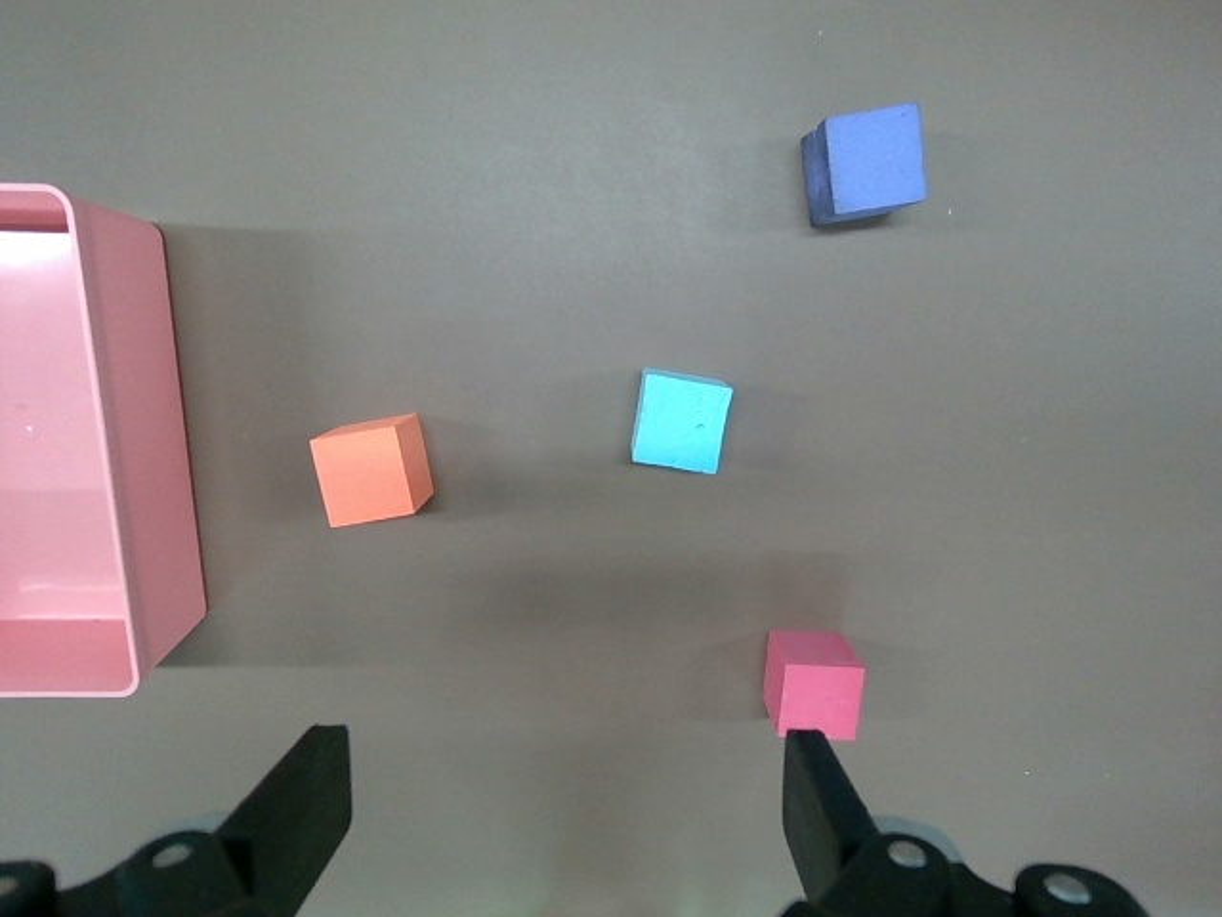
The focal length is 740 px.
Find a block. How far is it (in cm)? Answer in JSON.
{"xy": [863, 157], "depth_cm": 45.8}
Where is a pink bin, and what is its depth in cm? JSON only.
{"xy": [83, 577], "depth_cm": 57.4}
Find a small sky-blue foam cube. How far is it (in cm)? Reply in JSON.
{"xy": [680, 409], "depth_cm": 49.2}
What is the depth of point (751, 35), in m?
0.496
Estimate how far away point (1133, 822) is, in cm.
62.7
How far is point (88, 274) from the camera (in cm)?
43.5
